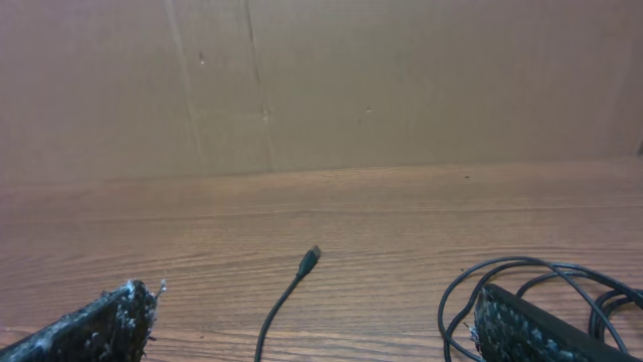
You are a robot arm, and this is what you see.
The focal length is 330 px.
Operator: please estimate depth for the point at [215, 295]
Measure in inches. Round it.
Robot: 14 in.
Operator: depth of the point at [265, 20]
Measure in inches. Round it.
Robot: 21 in.
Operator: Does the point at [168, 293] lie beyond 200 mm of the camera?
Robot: Yes.
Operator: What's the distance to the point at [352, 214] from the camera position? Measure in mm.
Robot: 482 mm.
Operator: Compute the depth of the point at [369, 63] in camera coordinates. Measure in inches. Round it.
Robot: 22 in.
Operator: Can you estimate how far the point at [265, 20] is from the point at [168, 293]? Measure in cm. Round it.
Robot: 43 cm.
